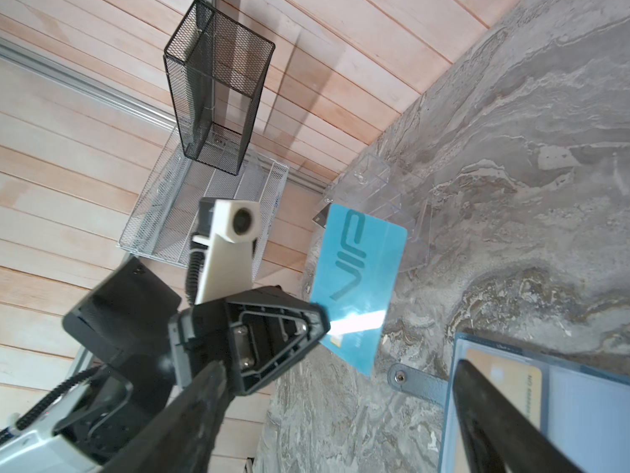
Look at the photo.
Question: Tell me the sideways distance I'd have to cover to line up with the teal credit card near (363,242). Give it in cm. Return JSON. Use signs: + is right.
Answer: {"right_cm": 1.7}

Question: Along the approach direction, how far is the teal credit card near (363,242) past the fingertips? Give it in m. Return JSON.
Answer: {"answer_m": 0.079}

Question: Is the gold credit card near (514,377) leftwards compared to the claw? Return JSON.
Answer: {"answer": false}

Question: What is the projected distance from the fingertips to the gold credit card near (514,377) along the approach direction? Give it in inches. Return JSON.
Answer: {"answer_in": 2.3}

